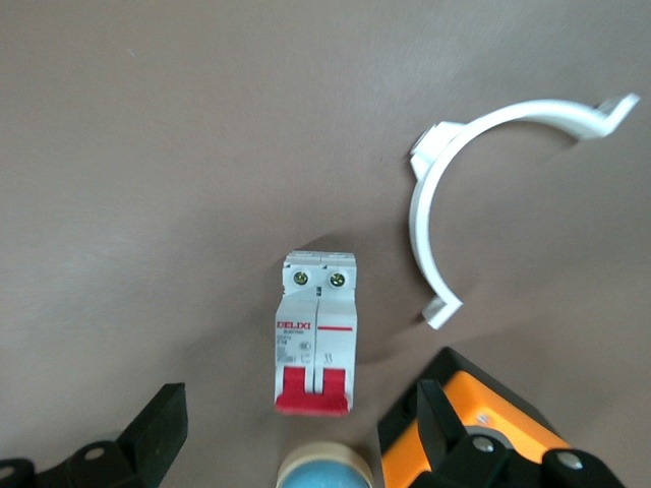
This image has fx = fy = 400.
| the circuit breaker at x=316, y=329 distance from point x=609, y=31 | 8 in |
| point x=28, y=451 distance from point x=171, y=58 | 11 in |
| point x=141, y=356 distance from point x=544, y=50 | 11 in |
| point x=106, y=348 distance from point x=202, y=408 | 3 in |
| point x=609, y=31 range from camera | 8 in |
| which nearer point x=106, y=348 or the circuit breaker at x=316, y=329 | the circuit breaker at x=316, y=329 |
